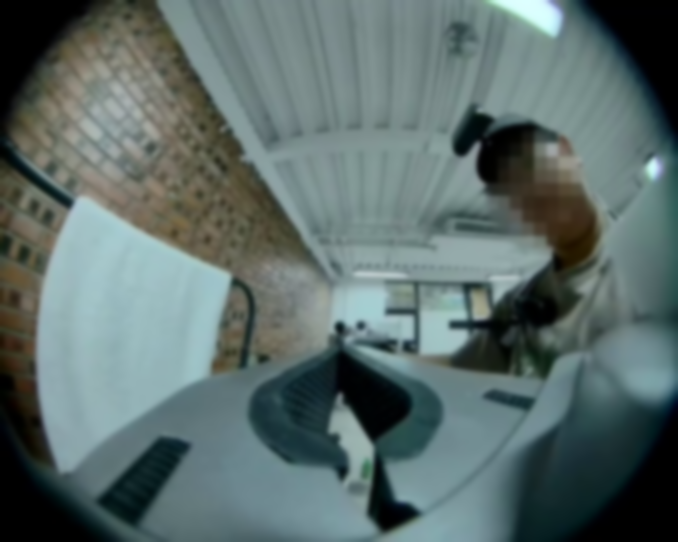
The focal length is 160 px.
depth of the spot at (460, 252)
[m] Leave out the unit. 3.19
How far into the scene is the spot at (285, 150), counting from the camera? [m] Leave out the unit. 1.15
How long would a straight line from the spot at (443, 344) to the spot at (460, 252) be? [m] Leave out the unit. 2.56
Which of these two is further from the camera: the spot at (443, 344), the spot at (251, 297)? spot at (443, 344)
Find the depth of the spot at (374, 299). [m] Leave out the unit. 3.92
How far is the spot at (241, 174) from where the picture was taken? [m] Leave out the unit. 0.88
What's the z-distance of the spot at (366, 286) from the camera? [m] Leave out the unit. 4.05
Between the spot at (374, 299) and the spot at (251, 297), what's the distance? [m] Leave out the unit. 3.65
